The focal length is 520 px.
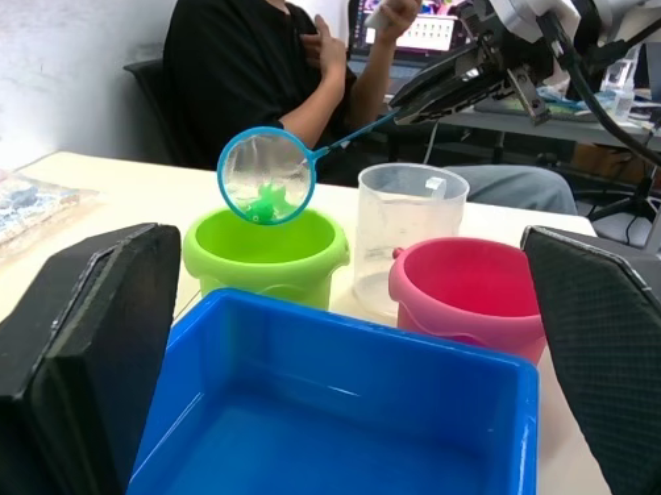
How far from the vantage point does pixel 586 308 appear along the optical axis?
0.077 metres

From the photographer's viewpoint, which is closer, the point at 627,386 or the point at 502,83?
the point at 627,386

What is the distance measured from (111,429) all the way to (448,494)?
23.8 cm

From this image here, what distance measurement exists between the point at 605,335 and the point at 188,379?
0.251 meters

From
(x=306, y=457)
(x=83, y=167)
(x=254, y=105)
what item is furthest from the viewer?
(x=254, y=105)

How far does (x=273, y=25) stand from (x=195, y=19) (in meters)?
0.175

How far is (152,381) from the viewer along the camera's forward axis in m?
0.079

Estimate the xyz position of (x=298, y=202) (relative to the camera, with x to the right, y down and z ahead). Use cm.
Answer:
(-2.4, -3.2, 36.1)

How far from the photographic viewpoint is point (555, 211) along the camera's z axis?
90.2cm

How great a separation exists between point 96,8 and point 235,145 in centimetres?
66.8

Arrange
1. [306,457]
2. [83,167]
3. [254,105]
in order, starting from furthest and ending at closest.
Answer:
[254,105] > [83,167] > [306,457]

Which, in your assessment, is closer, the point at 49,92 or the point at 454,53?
the point at 454,53

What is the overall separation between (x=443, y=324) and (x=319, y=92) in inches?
32.93

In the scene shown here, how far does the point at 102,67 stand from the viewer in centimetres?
85.7

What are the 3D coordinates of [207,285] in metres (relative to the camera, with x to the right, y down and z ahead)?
(-0.080, 0.024, 0.327)

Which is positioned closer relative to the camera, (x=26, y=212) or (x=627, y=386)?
(x=627, y=386)

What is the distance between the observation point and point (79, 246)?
0.240ft

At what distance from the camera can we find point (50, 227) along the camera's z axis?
1.786 ft

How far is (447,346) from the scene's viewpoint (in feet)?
0.894

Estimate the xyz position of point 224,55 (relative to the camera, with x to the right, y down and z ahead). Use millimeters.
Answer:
(-196, -350, 942)

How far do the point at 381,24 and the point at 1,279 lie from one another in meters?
0.846

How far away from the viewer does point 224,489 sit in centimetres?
25.6

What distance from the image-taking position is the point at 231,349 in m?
0.315
